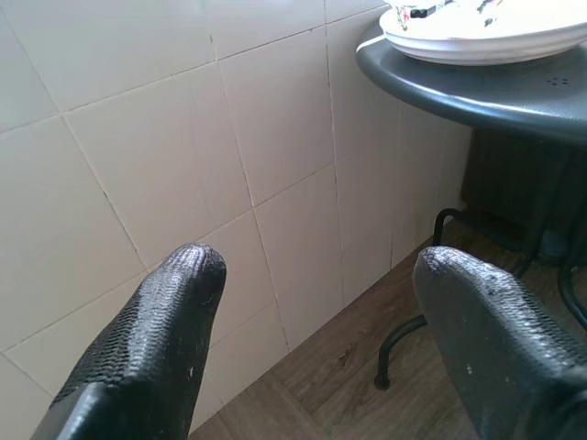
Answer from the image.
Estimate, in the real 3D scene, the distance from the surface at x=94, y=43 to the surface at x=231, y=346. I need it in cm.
57.6
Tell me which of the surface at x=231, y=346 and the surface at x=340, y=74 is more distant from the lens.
surface at x=231, y=346
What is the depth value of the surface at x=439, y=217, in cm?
101.2
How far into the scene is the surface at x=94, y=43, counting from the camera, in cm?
39.0
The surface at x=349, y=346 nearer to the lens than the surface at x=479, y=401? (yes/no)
No
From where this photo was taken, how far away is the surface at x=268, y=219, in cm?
66.0
